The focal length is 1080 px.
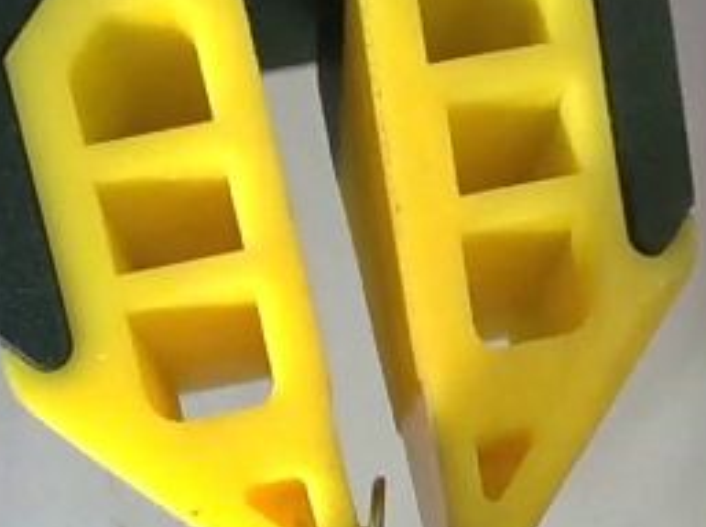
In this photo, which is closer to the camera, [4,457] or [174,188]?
[174,188]

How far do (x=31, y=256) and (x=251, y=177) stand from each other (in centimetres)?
2.0

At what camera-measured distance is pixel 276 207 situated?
0.093 meters

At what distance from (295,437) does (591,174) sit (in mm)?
35

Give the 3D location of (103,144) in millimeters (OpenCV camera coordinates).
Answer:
(-23, -11, 98)

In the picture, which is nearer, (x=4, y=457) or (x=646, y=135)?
(x=646, y=135)

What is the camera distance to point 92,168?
9.1cm

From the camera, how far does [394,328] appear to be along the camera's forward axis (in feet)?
0.344

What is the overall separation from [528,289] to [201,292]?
3.2 cm

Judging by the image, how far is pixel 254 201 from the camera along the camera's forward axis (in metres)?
0.092

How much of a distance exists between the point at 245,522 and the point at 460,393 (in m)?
0.021

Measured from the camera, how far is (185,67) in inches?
3.88

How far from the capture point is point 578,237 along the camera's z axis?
0.096 meters

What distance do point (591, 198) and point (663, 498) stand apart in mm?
233

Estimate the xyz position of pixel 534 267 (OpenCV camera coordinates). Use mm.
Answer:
(17, 0, 100)

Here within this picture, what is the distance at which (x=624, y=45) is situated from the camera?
9.6cm

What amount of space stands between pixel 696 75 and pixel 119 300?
1.120 feet

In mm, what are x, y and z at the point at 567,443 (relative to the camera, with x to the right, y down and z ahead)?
(19, 16, 96)

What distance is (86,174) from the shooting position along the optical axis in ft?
0.297

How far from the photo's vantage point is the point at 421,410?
0.319ft

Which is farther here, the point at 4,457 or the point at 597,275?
the point at 4,457
